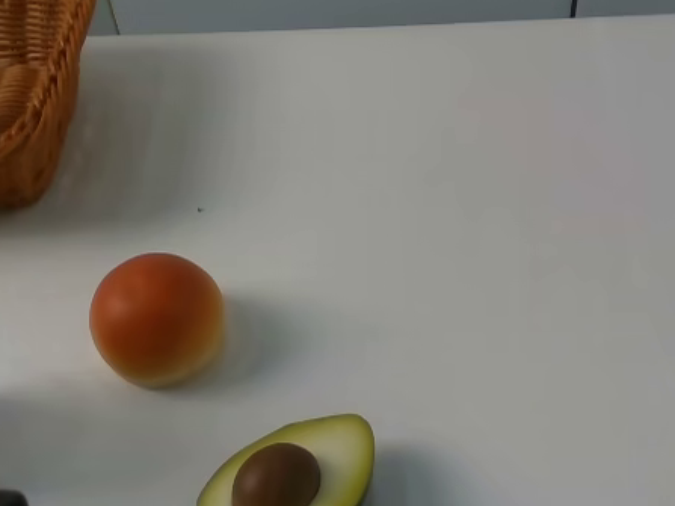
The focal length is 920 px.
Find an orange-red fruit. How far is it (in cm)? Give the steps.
Position in the image: (157, 305)
Endpoints: (89, 320), (222, 320)
Span in pixels = 222 − 89 = 133 px
True span ≈ 6.1 cm
Depth = focal length × true span / span in pixels = 920 × 6.1 / 133 = 42.2 cm
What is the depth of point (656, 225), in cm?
51.9
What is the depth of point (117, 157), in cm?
57.3
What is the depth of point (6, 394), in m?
0.453
